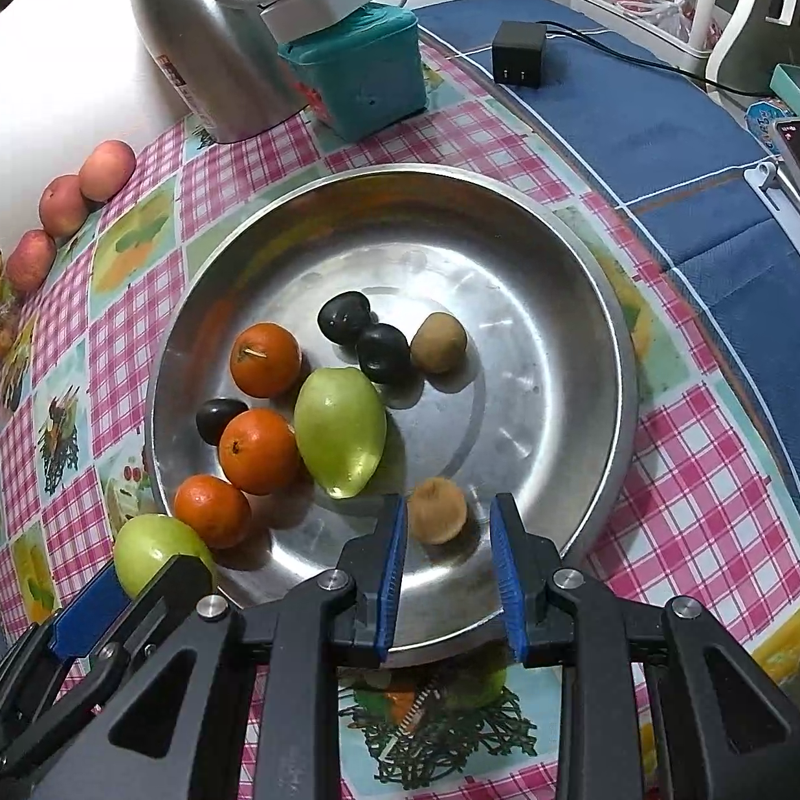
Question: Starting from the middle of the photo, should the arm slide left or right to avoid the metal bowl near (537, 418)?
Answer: left

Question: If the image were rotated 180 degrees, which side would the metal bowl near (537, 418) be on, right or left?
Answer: left

